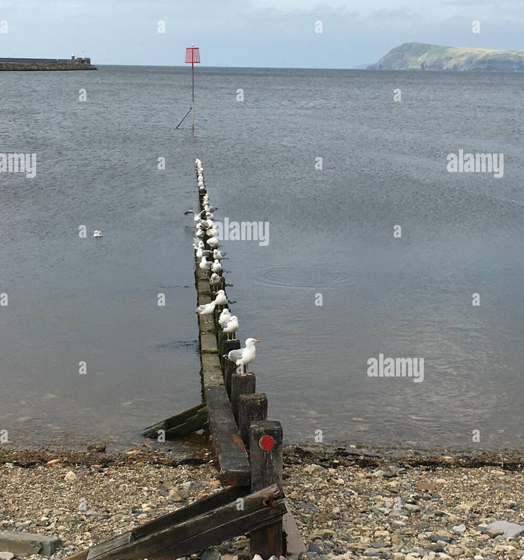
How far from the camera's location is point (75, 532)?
27.3 feet

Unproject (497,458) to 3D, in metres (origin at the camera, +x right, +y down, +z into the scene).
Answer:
(3.19, 2.41, 11.45)

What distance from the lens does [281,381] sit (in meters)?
14.0

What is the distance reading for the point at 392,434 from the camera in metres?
12.3

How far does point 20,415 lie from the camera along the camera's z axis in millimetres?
12747

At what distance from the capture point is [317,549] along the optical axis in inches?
312

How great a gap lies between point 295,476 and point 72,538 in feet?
10.0

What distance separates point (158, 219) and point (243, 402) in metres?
19.2

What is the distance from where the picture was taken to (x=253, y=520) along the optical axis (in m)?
7.36

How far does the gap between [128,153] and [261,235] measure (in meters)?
20.8

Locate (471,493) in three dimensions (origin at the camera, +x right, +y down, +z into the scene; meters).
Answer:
(2.45, 2.49, 9.88)

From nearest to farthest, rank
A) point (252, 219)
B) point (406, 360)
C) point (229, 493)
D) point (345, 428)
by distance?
point (229, 493) → point (345, 428) → point (406, 360) → point (252, 219)

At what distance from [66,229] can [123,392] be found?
1307 cm

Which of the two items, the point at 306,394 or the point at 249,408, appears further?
the point at 306,394

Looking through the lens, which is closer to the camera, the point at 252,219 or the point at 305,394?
the point at 305,394

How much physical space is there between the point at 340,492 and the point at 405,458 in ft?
6.14

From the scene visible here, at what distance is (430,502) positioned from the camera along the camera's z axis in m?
9.51

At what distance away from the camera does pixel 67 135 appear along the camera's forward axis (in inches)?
2061

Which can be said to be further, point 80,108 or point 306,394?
point 80,108

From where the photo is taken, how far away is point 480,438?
12289 millimetres

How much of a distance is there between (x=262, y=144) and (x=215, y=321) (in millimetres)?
36478

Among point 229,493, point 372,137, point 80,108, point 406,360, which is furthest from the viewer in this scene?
point 80,108

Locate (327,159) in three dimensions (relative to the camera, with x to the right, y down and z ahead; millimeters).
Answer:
(3343, -6193, 42722)
